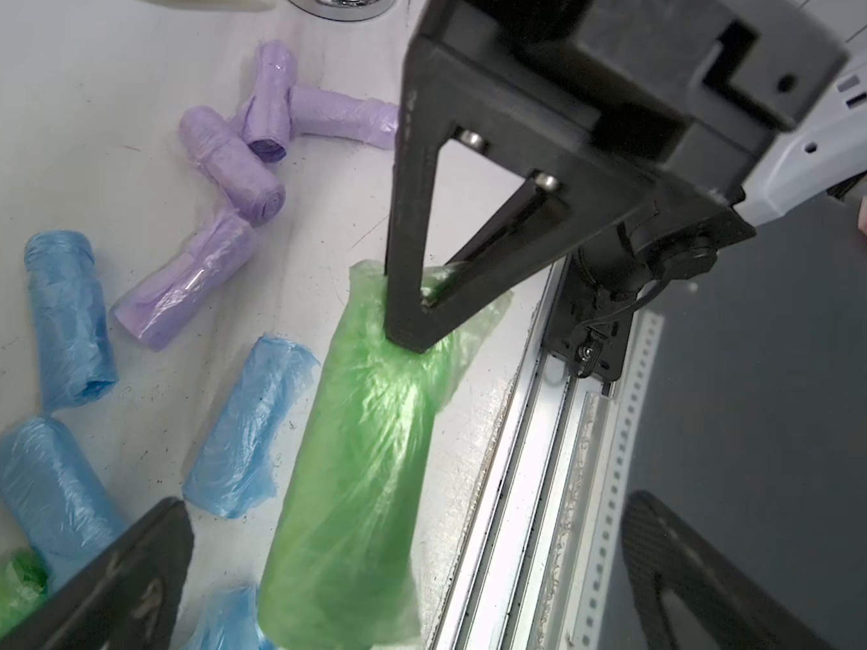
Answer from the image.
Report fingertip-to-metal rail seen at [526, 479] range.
10.7 inches.
